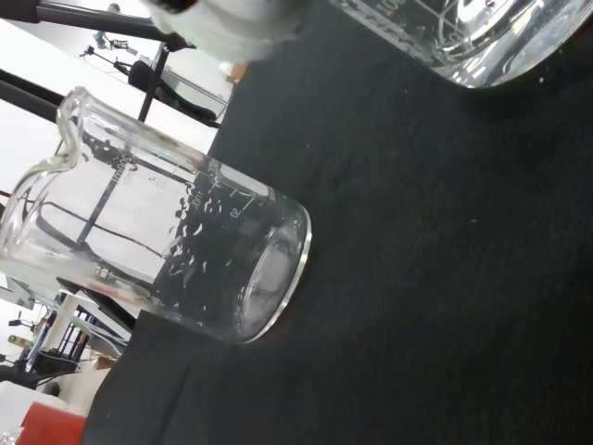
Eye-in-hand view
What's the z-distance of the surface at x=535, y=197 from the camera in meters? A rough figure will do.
0.12
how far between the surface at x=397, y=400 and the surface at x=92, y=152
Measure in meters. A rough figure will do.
0.12
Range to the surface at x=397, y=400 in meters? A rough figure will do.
0.13
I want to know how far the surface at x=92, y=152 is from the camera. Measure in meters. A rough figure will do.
0.18
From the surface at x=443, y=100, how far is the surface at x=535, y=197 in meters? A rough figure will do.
0.06
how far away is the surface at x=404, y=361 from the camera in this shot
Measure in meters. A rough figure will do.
0.13
